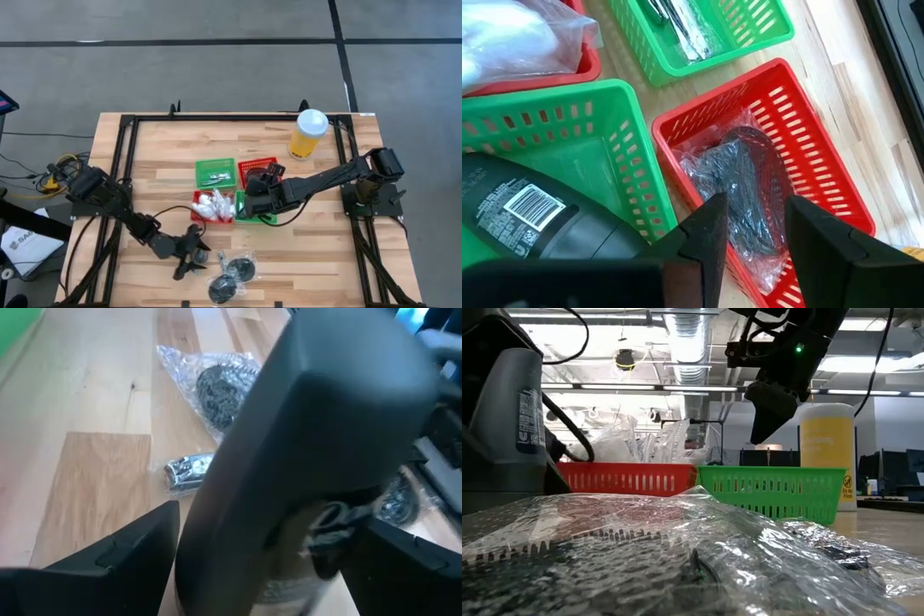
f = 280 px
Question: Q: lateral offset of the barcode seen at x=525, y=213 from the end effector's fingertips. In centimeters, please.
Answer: Left by 10.7 centimeters.

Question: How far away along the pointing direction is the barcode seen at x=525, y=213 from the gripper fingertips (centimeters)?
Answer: 1.6 centimeters.

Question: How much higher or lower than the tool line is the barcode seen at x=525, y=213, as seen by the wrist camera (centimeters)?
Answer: Down by 1.6 centimeters.

